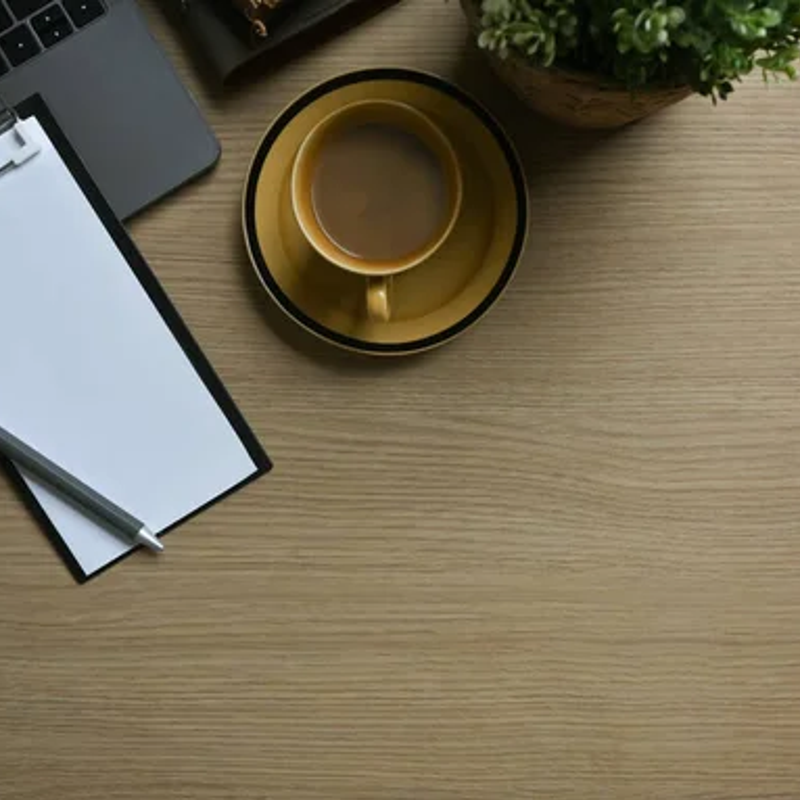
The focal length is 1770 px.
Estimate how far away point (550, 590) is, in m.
0.900
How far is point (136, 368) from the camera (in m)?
0.893
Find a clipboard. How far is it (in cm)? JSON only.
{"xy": [55, 322], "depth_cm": 89.2}
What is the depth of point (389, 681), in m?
0.899
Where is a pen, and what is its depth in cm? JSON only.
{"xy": [40, 466], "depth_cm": 88.6}
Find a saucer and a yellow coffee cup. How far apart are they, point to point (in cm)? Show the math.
Saucer: at (414, 289), depth ~ 89.9 cm
Yellow coffee cup: at (377, 193), depth ~ 88.7 cm
Gap across the image ~ 5.1 cm
Depth gap = 89.9 - 88.7 = 1.2 cm
Straight-line distance = sqrt(gap across the image**2 + depth gap**2) = sqrt(5.1**2 + 1.2**2) = 5.2 cm
